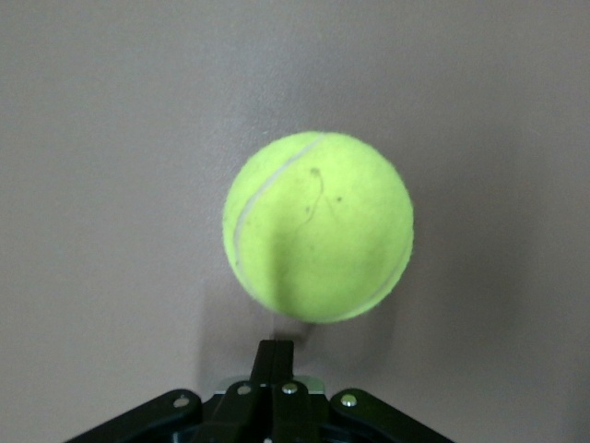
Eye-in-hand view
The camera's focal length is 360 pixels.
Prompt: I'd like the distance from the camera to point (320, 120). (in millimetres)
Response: Roughly 151mm

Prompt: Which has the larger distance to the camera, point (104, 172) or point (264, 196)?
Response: Point (104, 172)

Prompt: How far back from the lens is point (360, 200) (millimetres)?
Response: Roughly 105mm

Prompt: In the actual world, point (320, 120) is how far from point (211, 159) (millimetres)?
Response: Roughly 50mm

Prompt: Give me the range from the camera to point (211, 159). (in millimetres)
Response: Roughly 155mm

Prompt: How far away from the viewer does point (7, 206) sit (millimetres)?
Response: Roughly 161mm

